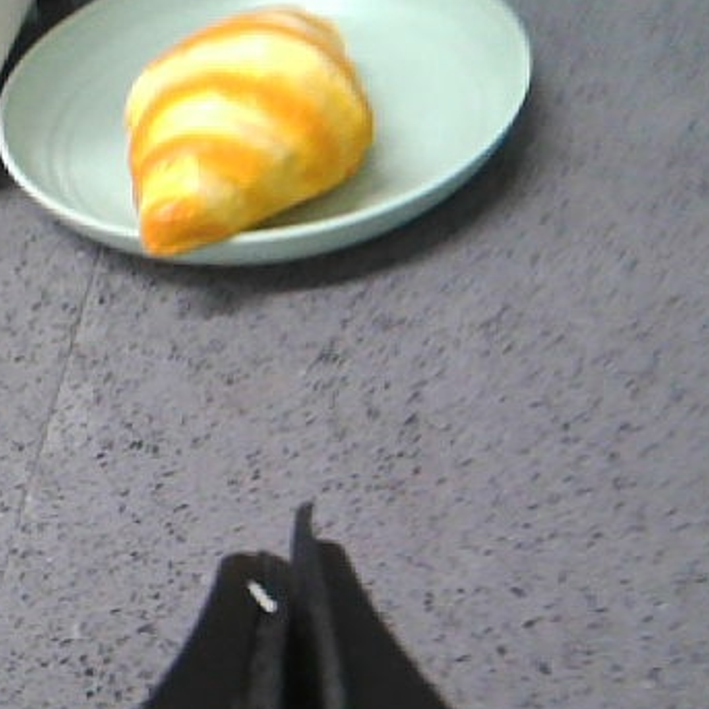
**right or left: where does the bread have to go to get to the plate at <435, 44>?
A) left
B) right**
B

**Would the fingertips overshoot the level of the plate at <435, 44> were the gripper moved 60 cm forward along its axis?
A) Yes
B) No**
A

